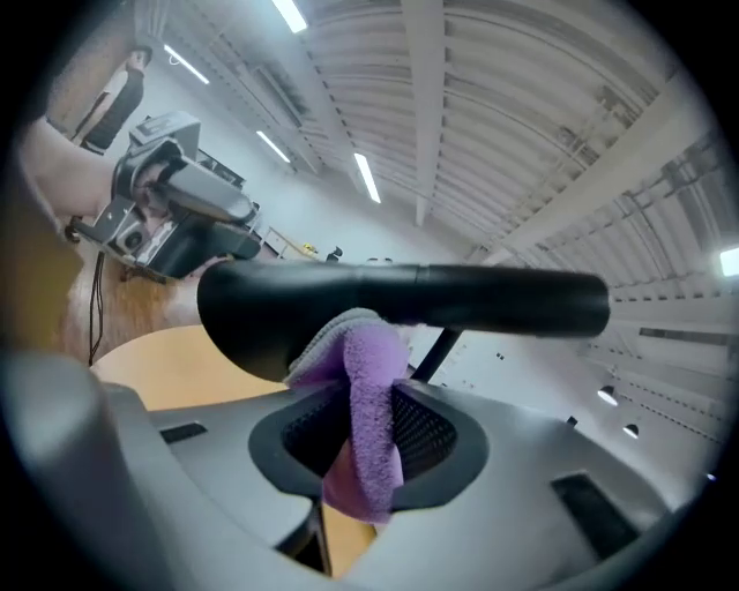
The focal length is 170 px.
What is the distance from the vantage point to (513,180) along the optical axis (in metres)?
1.427

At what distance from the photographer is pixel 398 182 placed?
9.852ft

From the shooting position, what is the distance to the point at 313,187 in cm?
427.9

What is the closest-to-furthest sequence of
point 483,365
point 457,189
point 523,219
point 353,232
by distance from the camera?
point 523,219, point 457,189, point 483,365, point 353,232

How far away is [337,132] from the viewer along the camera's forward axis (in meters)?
2.289

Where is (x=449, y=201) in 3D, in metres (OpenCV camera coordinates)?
(1.388, -1.548, 2.647)

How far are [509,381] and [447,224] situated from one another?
3693mm

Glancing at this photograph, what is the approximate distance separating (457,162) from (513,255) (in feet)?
5.120

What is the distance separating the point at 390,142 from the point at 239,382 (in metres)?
3.147

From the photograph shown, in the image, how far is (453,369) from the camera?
9.820 feet

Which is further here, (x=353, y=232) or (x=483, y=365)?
(x=353, y=232)

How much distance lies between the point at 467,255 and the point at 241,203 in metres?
3.998

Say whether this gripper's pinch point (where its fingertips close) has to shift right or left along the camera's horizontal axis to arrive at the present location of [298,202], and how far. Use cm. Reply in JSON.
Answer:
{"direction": "left", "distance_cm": 199.7}

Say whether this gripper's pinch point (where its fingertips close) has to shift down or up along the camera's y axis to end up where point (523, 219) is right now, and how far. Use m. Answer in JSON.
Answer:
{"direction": "up", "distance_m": 1.012}

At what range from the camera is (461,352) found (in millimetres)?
2954

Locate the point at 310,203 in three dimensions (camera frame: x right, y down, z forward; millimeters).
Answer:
(-1621, -2362, 4272)

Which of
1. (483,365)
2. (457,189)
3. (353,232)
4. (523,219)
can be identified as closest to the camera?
(523,219)

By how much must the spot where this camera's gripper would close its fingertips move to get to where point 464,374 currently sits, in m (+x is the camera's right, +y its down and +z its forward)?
(1.994, 1.708, 3.032)

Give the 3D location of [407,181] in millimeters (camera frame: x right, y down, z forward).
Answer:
(711, -2074, 2937)

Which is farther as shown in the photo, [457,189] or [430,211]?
[430,211]

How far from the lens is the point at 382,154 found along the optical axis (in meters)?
2.531

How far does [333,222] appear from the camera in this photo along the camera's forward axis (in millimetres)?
4105

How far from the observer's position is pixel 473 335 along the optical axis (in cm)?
315.9

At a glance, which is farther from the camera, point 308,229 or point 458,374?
point 308,229

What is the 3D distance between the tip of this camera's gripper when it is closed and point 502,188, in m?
2.613

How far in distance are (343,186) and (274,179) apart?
2582 mm

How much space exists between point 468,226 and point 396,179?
1.680 m
